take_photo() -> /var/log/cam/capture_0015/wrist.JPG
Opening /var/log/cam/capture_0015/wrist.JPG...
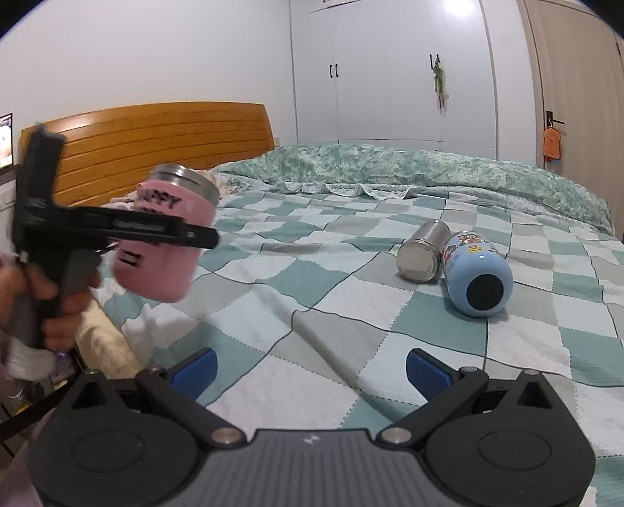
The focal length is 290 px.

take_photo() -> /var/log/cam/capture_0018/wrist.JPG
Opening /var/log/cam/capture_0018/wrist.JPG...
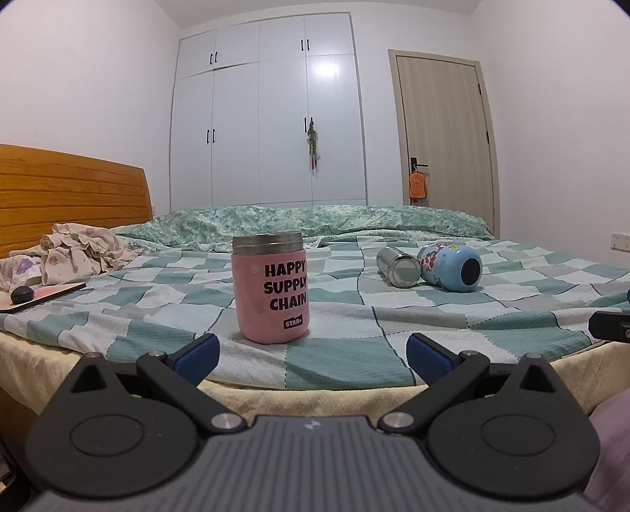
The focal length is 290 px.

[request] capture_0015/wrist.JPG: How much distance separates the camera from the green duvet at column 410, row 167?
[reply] ~37.3 inches
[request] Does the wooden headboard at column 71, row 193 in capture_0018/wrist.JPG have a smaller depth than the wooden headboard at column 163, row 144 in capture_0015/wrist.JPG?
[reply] yes
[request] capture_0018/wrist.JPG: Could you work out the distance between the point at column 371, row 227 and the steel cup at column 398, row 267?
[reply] ~24.6 inches
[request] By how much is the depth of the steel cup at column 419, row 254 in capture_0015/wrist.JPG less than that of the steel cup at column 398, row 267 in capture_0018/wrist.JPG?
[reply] 5.1 inches
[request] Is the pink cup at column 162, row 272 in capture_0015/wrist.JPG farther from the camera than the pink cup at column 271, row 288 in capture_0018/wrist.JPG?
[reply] no
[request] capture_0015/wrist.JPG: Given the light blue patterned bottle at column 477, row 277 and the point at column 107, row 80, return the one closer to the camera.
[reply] the light blue patterned bottle at column 477, row 277
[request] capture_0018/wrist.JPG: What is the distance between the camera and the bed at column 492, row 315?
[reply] ~10.9 inches
